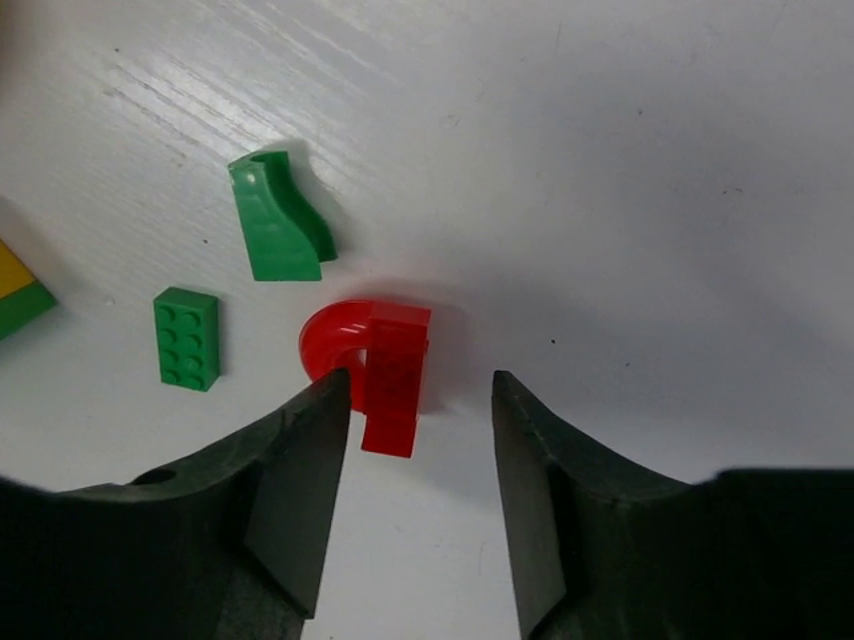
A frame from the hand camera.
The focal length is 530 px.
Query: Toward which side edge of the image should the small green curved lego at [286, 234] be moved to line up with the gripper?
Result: Right.
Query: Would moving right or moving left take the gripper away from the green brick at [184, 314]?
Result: Right.
